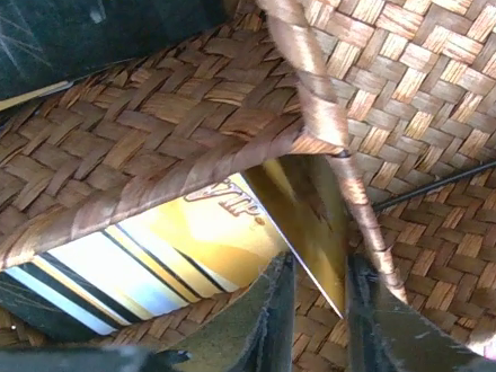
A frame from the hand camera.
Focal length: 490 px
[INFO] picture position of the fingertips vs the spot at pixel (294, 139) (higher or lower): lower
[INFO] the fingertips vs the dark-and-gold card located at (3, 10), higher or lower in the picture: lower
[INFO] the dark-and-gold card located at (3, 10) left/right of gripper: left
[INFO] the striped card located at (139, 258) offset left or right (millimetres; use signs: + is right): -76
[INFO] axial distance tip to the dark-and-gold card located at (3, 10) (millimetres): 45
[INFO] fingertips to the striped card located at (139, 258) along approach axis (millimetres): 32
